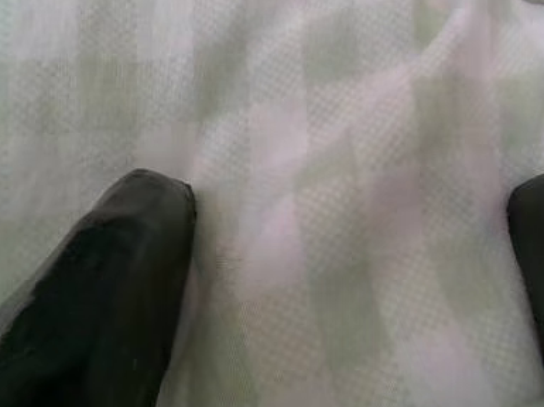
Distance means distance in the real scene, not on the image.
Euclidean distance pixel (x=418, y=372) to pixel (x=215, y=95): 6cm
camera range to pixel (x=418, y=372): 8cm
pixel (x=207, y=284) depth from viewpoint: 9cm
